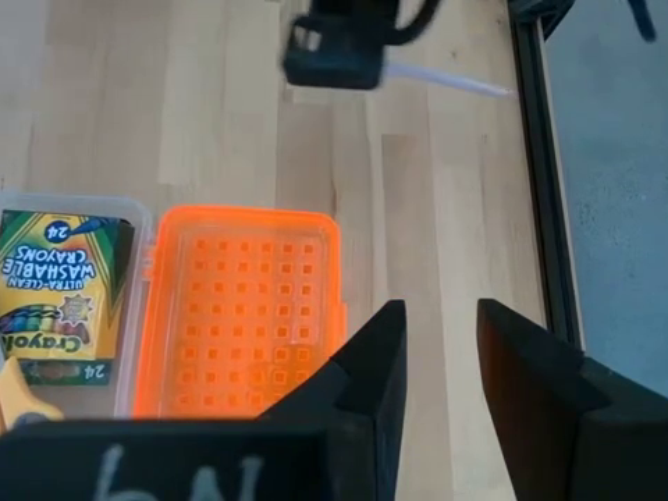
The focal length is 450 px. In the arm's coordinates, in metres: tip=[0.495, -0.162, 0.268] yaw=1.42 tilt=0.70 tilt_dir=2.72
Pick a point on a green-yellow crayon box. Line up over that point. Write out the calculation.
Green-yellow crayon box: at (59, 295)
Where the gripper would land: (333, 373)
Error right in the picture ~ -0.185 m
Error up in the picture ~ 0.045 m
Picture right, in the arm's axes = (cos(yaw), sin(yaw)) = (cos(1.42), sin(1.42)) = (0.150, 0.989)
Picture up, in the arm's axes = (-sin(yaw), cos(yaw)) = (-0.989, 0.150)
Move = error right * picture right + error up * picture up = -0.185 * (0.150, 0.989) + 0.045 * (-0.989, 0.150) = (-0.072, -0.176) m
Target = tip + move = (0.495, -0.162) + (-0.072, -0.176) = (0.423, -0.338) m
Length of the move = sqrt((-0.072)**2 + (-0.176)**2) = 0.190 m
Lined up already (within 0.02 m)? 0.190 >= 0.02, so no
